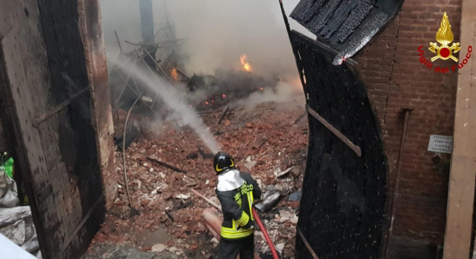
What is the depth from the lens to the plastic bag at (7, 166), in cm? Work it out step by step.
Edge pixels: (10, 157), (9, 177)
Physical span across the view ~ 31.6 cm
Span in pixels = sqrt((10 - 9)**2 + (177 - 157)**2) = 20 px
Focal length ~ 370 px
Distance from the camera = focal length * physical span / span in pixels = 370 * 31.6 / 20 = 584.6 cm
